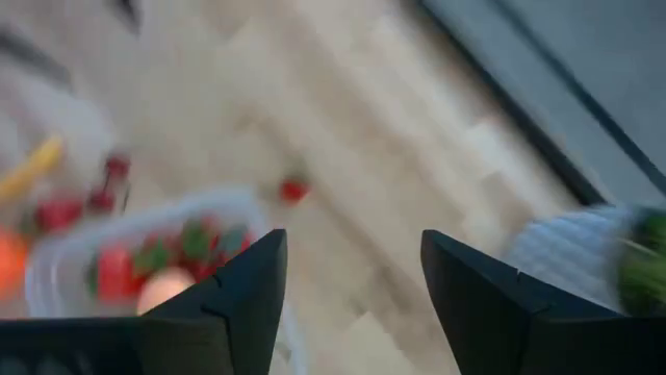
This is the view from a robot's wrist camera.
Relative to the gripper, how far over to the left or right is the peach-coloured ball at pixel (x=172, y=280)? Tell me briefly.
Approximately 14.0 centimeters left.
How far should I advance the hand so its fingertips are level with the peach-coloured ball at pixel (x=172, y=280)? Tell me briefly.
13.4 centimeters from the fingertips.
